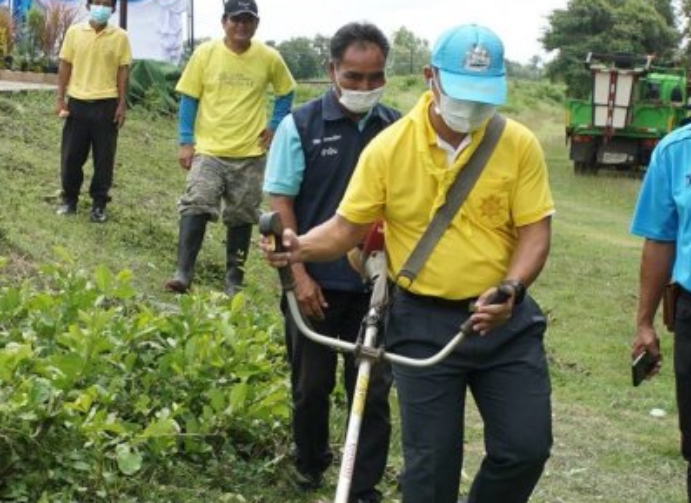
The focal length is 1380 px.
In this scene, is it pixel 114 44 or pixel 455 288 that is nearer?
pixel 455 288

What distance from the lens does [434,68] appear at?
4.23m

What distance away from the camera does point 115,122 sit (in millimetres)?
10954

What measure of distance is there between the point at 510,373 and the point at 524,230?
441mm

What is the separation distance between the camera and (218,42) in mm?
8565

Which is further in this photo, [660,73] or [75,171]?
[660,73]

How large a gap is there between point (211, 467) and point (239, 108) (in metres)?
3.43

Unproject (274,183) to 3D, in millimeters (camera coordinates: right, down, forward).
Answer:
(-281, -267, 5402)

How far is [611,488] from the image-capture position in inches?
244

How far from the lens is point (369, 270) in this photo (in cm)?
453

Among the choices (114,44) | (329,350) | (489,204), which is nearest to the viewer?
(489,204)

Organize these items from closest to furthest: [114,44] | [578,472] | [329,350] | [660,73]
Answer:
1. [329,350]
2. [578,472]
3. [114,44]
4. [660,73]

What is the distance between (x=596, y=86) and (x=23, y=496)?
22929 millimetres

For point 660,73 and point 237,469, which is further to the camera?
point 660,73

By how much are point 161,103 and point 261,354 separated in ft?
48.6

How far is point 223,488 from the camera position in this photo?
556 centimetres

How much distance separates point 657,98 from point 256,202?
19.8 metres

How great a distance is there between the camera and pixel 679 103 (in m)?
27.2

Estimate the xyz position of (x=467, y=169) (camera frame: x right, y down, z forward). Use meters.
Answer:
(0.37, -0.25, 4.20)

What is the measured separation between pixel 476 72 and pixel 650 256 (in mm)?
1046

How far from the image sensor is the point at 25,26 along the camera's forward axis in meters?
23.9

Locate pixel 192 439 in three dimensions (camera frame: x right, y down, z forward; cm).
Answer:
(-63, 77, 565)

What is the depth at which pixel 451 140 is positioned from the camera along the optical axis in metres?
4.26
